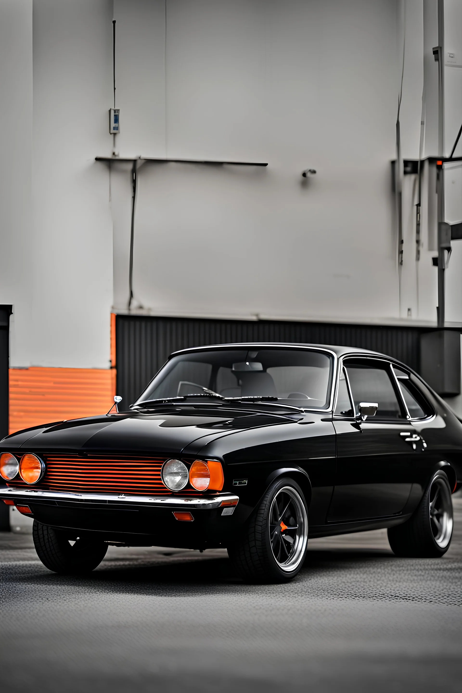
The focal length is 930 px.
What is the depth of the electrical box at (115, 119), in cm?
1218.8
